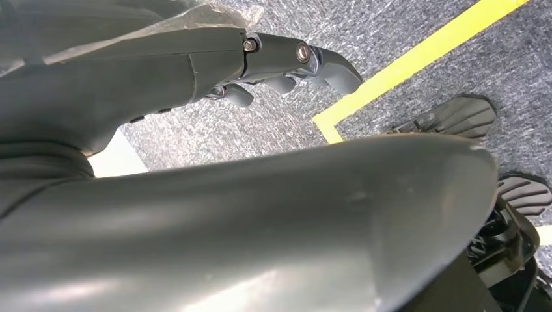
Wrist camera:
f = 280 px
Operator: Point to the carpet. It may not be in the frame, in which case answer "null".
Robot: (404, 39)
Operator: The spot at (374, 115) vs the spot at (427, 57): is the first one farther from the camera? Write 1 for yes and 0 for no.
Robot: 1
Operator: hey which is further back, the spot at (117, 153) or the spot at (477, 36)
Answer in a sentence.
Robot: I'd go with the spot at (117, 153).
